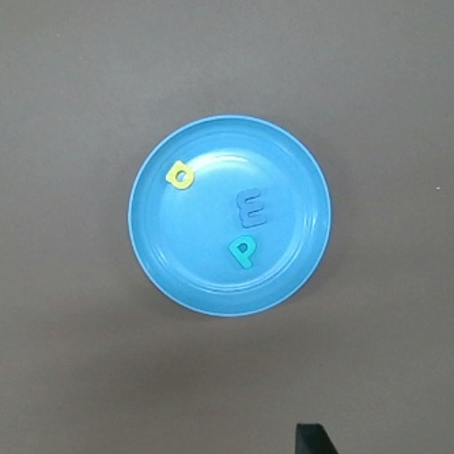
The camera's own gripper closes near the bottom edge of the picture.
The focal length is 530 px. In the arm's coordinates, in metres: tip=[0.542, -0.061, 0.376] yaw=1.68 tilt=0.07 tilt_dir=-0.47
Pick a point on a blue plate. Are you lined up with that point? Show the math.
Blue plate: at (230, 205)
Where the gripper would land: (179, 243)
Offset right in the picture ≈ 0.052 m
Offset up in the picture ≈ 0.037 m
Picture right, in the arm's axes = (cos(yaw), sin(yaw)) = (cos(1.68), sin(1.68)) = (-0.109, 0.994)
Picture up, in the arm's axes = (-sin(yaw), cos(yaw)) = (-0.994, -0.109)
Move = offset right · picture right + offset up · picture up = 0.052 · (-0.109, 0.994) + 0.037 · (-0.994, -0.109) = (-0.042, 0.048) m
New position = tip + move = (0.542, -0.061) + (-0.042, 0.048) = (0.500, -0.013) m
Distance to move = √((-0.042)² + 0.048²) = 0.064 m
Lined up (within 0.02 m)? 0.064 ≥ 0.02, so no
